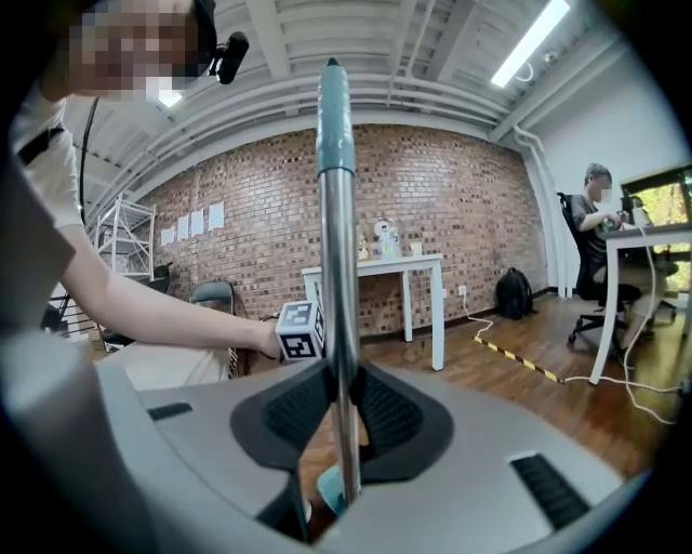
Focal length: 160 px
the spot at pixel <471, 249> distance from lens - 1.50 meters
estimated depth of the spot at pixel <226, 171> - 1.48 meters
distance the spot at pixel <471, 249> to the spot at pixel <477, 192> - 0.74 meters
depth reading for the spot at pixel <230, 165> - 1.48 meters
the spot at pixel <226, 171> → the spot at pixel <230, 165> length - 0.09 meters
